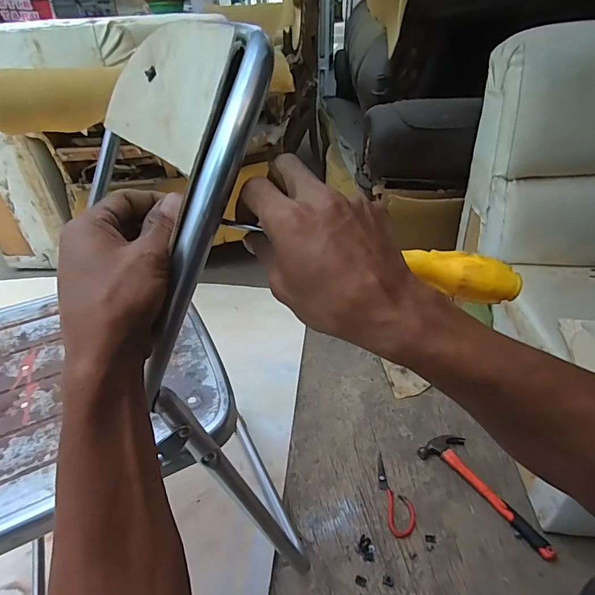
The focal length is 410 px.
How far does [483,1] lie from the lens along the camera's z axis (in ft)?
3.27

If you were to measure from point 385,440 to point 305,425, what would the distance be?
0.18 metres

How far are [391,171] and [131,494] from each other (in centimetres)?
104.0

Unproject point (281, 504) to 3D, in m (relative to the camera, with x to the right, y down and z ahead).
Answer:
(-0.030, 0.383, 0.767)

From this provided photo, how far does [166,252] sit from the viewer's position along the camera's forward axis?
0.901 ft

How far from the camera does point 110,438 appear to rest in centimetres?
24.0

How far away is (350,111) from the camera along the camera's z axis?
1.54m

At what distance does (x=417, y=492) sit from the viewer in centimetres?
79.4

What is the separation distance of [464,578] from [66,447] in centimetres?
70.7

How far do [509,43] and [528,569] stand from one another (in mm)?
963

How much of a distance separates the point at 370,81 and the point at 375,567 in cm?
109.2

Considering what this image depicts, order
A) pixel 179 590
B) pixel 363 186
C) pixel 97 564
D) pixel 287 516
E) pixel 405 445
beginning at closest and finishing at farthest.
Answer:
pixel 97 564, pixel 179 590, pixel 287 516, pixel 405 445, pixel 363 186

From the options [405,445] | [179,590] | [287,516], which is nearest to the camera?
[179,590]

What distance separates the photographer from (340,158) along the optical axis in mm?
1275

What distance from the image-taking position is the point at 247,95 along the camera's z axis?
0.27 m

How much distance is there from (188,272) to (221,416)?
216mm

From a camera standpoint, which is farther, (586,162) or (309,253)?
(586,162)

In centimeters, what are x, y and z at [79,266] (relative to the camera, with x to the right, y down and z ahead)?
(-13.1, -1.9, 24.8)

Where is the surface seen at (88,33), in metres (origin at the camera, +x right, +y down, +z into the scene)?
(-0.524, -0.663, 1.039)

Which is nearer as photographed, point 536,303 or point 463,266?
point 463,266

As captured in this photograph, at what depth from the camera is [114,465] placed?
0.792 feet

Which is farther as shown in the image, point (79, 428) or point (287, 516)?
point (287, 516)

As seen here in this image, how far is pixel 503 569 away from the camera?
68.9cm
